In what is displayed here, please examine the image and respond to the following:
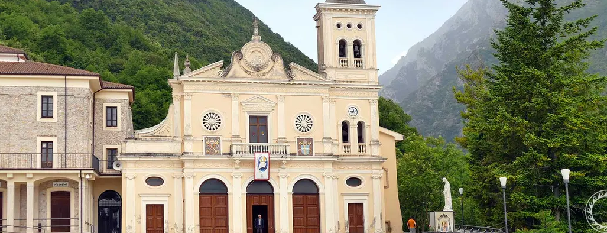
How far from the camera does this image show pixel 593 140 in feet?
100

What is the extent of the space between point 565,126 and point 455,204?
21.5m

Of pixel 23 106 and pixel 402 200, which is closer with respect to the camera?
pixel 23 106

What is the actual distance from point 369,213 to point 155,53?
1641 inches

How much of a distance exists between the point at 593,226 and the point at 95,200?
89.5ft

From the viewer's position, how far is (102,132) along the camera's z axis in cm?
4276

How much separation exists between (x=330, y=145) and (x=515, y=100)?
42.4 ft

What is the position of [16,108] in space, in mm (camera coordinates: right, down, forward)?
(-14932, -415, 38225)

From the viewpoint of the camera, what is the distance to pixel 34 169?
3719 cm

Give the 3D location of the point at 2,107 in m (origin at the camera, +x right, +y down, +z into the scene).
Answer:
(-15.61, -0.44, 38.08)

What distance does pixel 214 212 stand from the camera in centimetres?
4010

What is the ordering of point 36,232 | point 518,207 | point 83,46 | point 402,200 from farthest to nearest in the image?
1. point 83,46
2. point 402,200
3. point 36,232
4. point 518,207

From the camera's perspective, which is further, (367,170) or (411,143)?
(411,143)

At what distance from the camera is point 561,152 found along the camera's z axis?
30.1 meters

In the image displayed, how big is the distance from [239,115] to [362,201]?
8.68 meters

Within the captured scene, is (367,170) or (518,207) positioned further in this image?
(367,170)

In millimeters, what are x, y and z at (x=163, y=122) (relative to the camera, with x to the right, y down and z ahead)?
(-7813, 314, 40791)

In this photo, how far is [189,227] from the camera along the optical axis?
129 ft

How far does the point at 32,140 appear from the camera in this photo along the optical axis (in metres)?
38.4

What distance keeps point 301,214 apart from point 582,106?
16909mm

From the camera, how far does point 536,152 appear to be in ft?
98.3

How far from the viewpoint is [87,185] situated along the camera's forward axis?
130 feet

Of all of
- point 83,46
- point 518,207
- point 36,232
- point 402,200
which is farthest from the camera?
point 83,46
